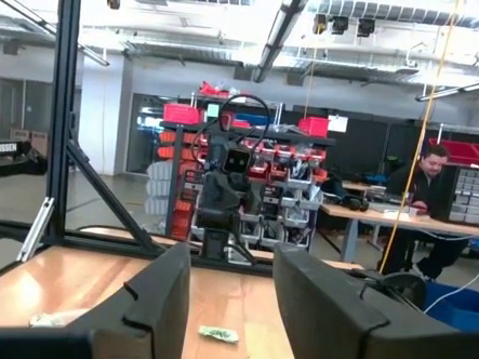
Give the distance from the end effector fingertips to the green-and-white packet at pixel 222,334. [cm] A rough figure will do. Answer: 42 cm
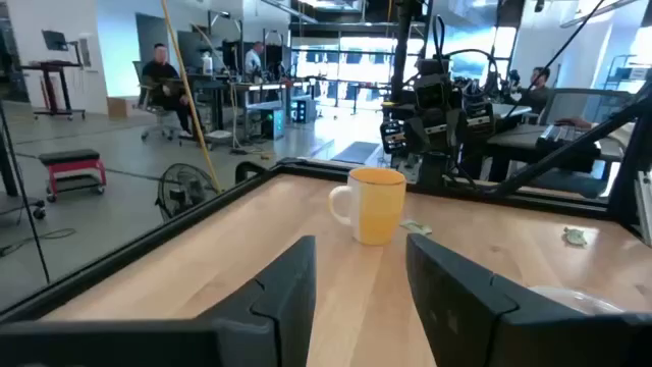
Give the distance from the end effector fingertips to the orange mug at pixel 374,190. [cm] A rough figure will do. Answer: 36 cm
